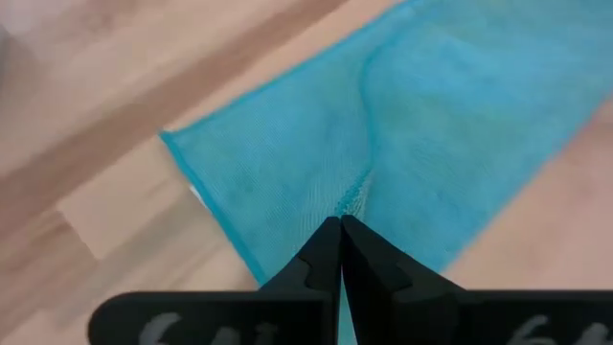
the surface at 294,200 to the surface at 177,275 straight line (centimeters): 7
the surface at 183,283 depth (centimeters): 16
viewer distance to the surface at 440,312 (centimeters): 4
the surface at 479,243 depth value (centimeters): 18
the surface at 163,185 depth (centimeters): 18
